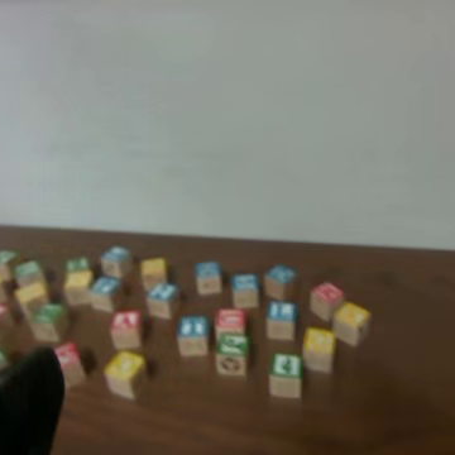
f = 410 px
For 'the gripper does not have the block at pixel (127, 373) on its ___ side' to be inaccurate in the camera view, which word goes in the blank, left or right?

left

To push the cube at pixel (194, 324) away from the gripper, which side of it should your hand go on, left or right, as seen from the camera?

right

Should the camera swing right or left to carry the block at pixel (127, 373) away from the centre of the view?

right

